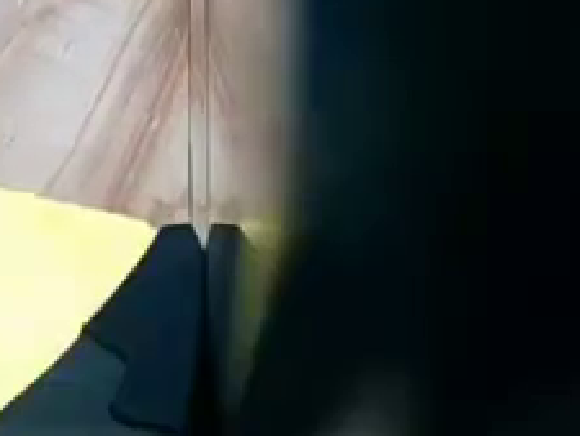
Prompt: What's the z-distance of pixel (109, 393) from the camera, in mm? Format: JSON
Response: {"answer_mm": 65}

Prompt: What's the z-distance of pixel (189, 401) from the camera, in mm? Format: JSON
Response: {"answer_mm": 67}

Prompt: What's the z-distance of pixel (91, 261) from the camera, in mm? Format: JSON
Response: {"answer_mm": 334}

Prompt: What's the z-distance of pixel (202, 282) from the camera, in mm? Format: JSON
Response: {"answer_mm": 89}

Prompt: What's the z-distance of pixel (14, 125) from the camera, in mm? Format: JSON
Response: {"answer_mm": 365}

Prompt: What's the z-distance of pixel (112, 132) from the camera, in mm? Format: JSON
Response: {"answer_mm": 381}

